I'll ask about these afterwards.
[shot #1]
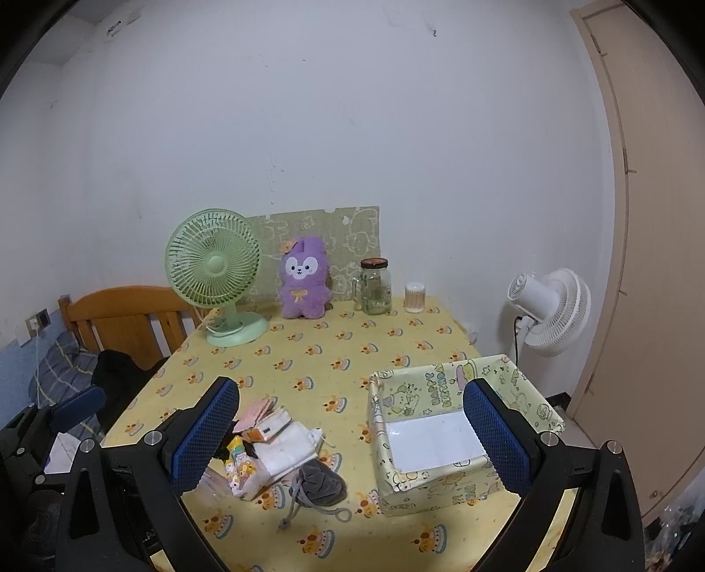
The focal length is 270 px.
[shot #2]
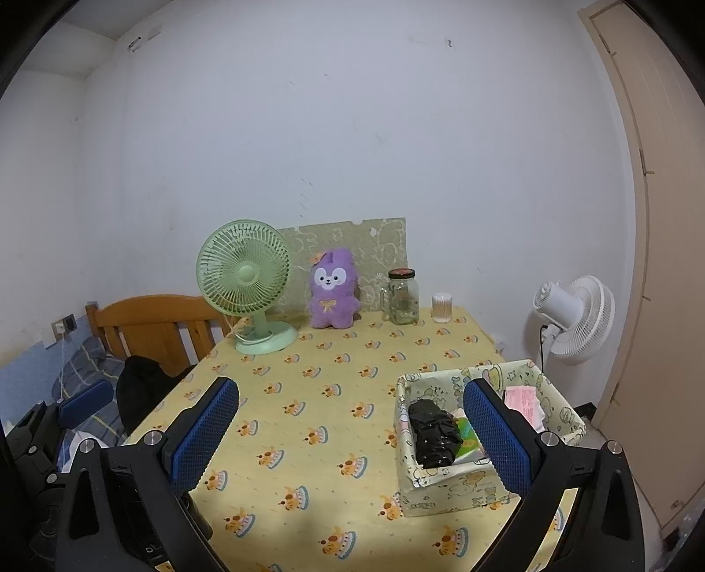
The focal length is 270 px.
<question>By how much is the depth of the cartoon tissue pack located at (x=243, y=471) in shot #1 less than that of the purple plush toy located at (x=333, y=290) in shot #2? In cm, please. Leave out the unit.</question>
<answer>47.7</answer>
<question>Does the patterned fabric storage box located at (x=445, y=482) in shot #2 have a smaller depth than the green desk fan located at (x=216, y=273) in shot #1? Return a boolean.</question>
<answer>true</answer>
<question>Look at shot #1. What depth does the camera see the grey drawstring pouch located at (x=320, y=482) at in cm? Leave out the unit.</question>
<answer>23.2</answer>
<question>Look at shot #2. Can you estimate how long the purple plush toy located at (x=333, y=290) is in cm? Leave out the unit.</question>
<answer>22.5</answer>
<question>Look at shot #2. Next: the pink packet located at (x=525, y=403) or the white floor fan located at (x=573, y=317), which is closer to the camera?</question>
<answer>pink packet</answer>
